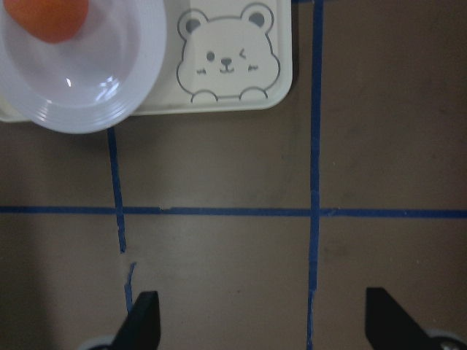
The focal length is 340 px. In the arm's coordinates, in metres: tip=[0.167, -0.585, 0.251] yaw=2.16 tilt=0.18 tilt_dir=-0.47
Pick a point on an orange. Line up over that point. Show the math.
Orange: at (54, 21)
Spot straight below the gripper: (277, 188)
Error right in the picture ≈ -0.219 m
Error up in the picture ≈ 0.179 m
Picture right, in the arm's axes = (cos(yaw), sin(yaw)) = (cos(2.16), sin(2.16)) = (-0.556, 0.831)
Picture up, in the arm's axes = (-sin(yaw), cos(yaw)) = (-0.831, -0.556)
Move = error right × picture right + error up × picture up = -0.219 × (-0.556, 0.831) + 0.179 × (-0.831, -0.556) = (-0.027, -0.282) m
Target = tip + move = (0.167, -0.585) + (-0.027, -0.282) = (0.140, -0.867) m
Distance to move = √((-0.027)² + (-0.282)²) = 0.283 m
Already lined up (within 0.02 m)? 0.283 ≥ 0.02, so no
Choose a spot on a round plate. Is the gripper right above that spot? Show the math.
Round plate: at (78, 85)
Spot straight below the gripper: (277, 188)
Error right in the picture ≈ -0.238 m
Error up in the picture ≈ 0.122 m
Picture right, in the arm's axes = (cos(yaw), sin(yaw)) = (cos(2.16), sin(2.16)) = (-0.556, 0.831)
Picture up, in the arm's axes = (-sin(yaw), cos(yaw)) = (-0.831, -0.556)
Move = error right × picture right + error up × picture up = -0.238 × (-0.556, 0.831) + 0.122 × (-0.831, -0.556) = (0.031, -0.266) m
Target = tip + move = (0.167, -0.585) + (0.031, -0.266) = (0.198, -0.851) m
Distance to move = √(0.031² + (-0.266)²) = 0.268 m
Lined up (within 0.02 m)? 0.268 ≥ 0.02, so no
